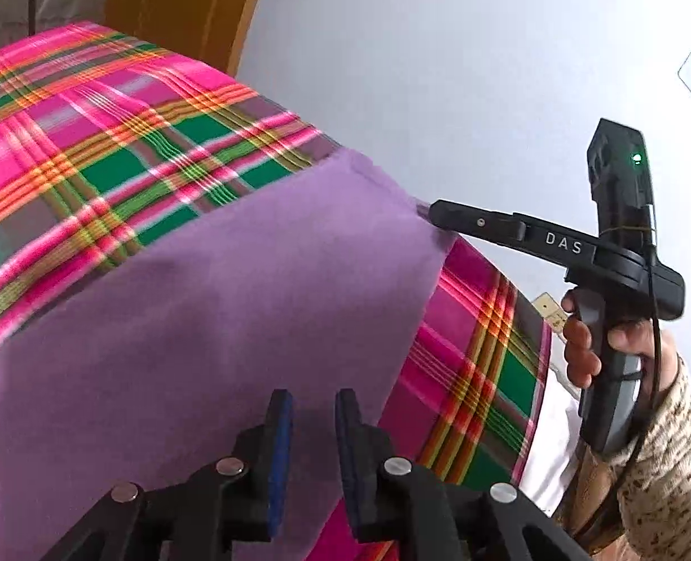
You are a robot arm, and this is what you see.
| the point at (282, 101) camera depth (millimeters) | 1195 |
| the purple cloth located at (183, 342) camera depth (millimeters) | 132 |
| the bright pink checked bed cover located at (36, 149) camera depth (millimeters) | 155 |
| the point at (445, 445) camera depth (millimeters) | 155 |
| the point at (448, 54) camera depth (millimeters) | 789 |
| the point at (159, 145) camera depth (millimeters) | 197 |
